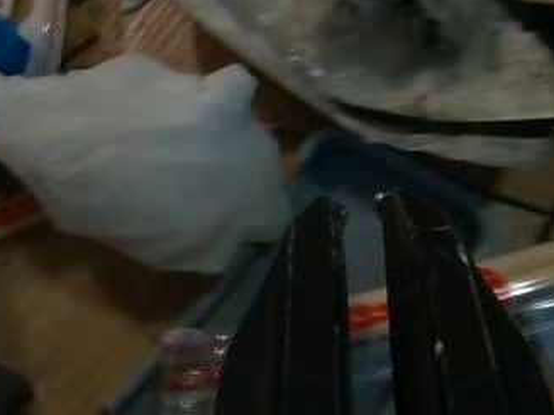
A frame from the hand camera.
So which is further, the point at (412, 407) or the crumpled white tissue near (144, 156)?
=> The crumpled white tissue near (144, 156).
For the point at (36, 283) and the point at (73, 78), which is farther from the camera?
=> The point at (36, 283).
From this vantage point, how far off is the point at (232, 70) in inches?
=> 5.9 in.
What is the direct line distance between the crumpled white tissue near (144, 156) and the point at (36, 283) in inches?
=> 2.1 in.
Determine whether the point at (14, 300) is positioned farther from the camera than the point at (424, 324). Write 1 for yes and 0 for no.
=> 1
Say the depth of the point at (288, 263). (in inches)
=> 3.6 in.
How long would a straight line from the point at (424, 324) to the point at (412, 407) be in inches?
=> 0.4 in.
